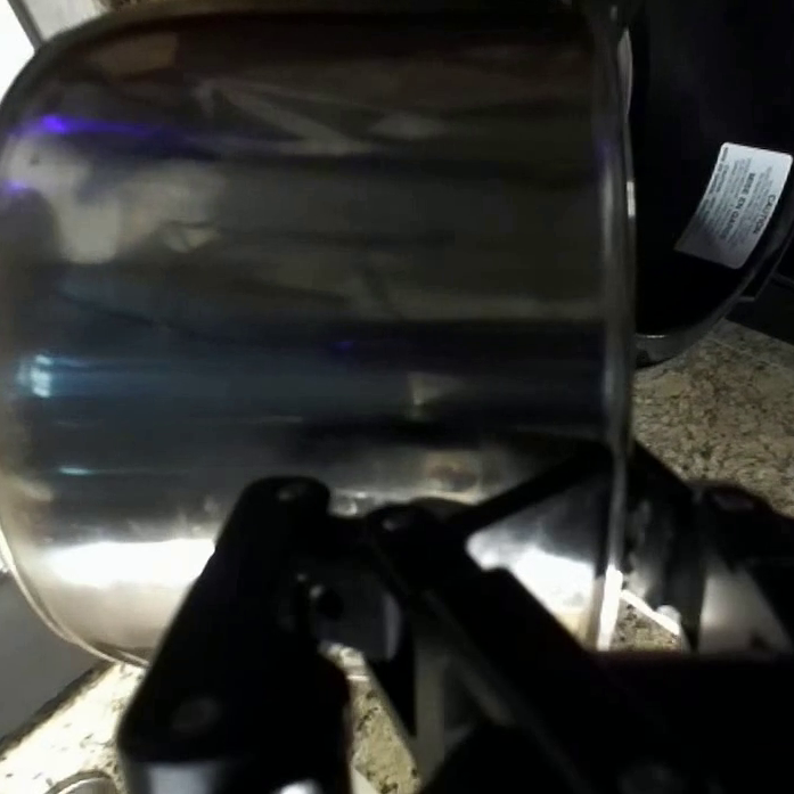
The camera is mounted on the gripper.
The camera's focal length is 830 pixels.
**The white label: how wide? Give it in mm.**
41mm

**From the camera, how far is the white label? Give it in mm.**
487mm

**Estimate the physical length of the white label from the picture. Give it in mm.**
69mm

